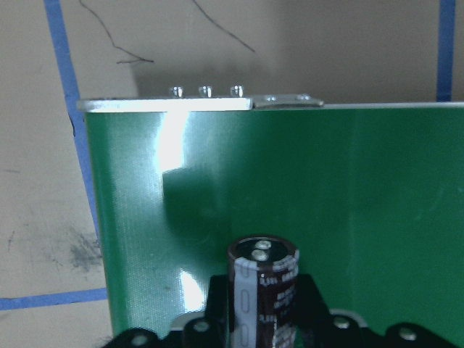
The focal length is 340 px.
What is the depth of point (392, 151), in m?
0.161
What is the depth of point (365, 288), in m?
0.178
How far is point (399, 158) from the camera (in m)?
0.162
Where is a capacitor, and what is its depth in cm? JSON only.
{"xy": [263, 261], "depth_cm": 13.1}
